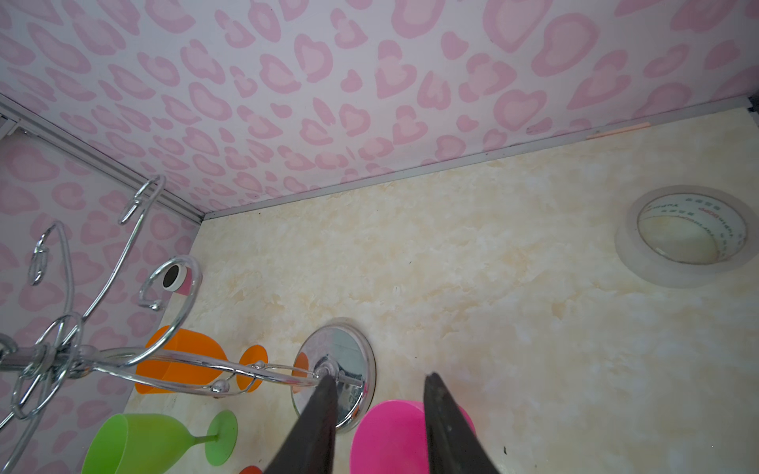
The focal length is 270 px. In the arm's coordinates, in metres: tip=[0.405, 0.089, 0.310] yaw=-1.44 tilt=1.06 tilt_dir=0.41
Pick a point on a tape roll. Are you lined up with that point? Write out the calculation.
Tape roll: at (689, 231)
Going straight down, the gripper lands at: (479, 398)
Gap right in the image ≈ 0.268 m
Gap up in the image ≈ 0.159 m
Image right, in the arm's axes = (cos(yaw), sin(yaw)) = (cos(-1.44), sin(-1.44)) = (0.130, -0.991)
Image up, in the arm's axes = (-sin(yaw), cos(yaw)) = (0.991, 0.130)
Move = gap right · image right + gap up · image up = 0.268 · (0.130, -0.991) + 0.159 · (0.991, 0.130) = (0.192, -0.245) m
Goal = tip + move = (0.405, 0.089) + (0.192, -0.245) = (0.597, -0.156) m
Length of the move = √(0.192² + (-0.245)²) = 0.311 m
Lined up (within 0.02 m)? 0.311 ≥ 0.02, so no
